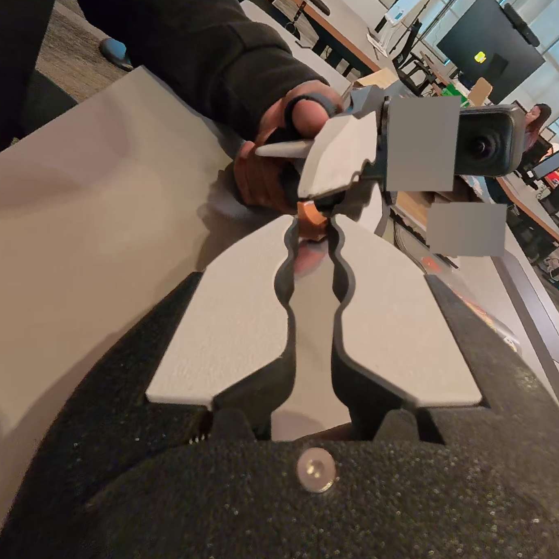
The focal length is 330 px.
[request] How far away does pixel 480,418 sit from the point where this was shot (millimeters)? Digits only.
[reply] 60
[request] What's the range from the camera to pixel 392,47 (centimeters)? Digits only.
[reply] 423.3
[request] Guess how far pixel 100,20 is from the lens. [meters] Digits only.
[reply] 0.305
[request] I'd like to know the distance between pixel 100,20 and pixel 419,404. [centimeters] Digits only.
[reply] 41.2
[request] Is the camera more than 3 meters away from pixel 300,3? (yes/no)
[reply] No.
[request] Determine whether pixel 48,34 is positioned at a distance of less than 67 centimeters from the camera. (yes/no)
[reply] No.
